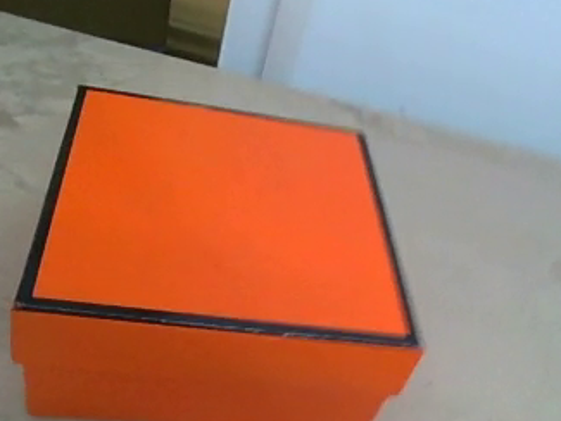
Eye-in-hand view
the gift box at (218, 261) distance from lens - 262 mm
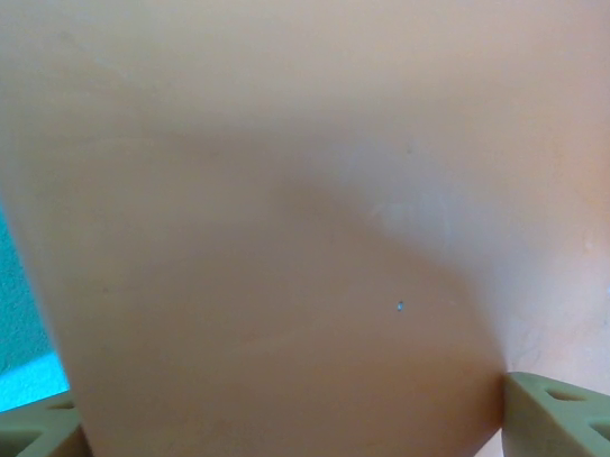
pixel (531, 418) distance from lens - 78 mm
